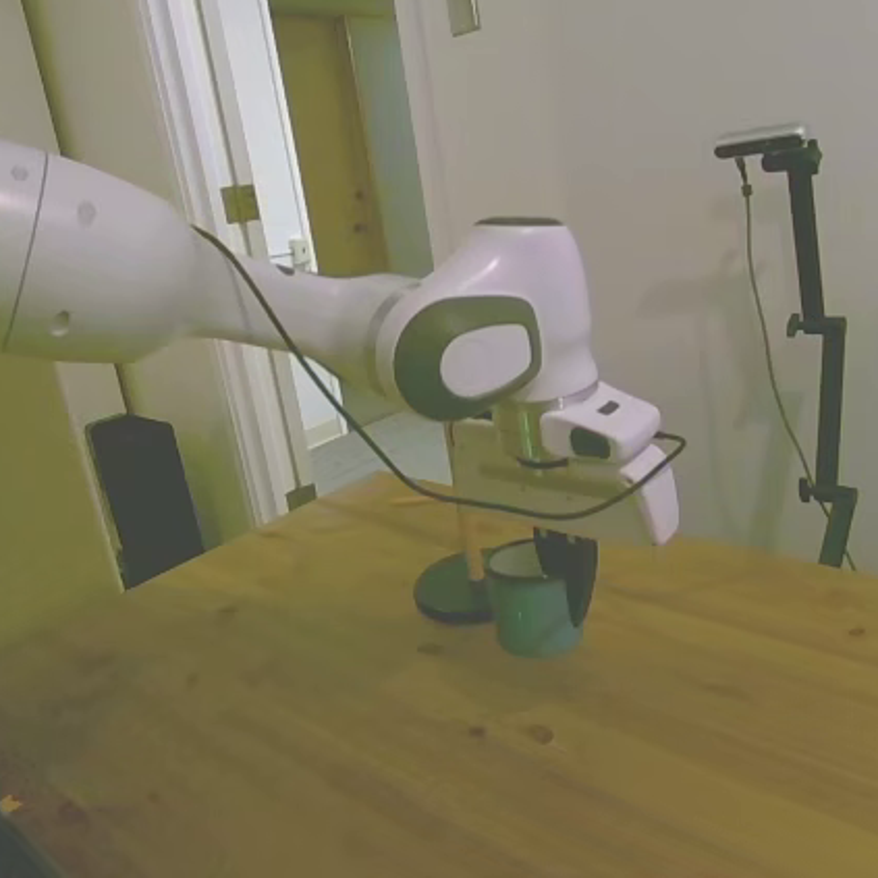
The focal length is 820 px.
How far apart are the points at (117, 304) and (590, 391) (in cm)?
33.2
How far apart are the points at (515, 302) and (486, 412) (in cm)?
15.4
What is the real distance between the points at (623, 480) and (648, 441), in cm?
3.4
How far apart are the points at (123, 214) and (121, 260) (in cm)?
2.4
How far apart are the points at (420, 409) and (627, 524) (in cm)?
18.7
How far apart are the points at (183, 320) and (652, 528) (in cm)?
35.2
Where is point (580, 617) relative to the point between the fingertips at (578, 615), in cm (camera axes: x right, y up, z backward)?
0.0, 0.3, 1.6
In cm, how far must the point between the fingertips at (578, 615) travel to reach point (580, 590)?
3.9
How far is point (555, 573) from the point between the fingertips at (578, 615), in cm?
4.8
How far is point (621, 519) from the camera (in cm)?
61.8
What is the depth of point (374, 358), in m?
0.557
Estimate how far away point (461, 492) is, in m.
0.716
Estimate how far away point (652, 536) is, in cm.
60.4
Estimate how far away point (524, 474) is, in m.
0.667
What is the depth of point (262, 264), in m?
0.579
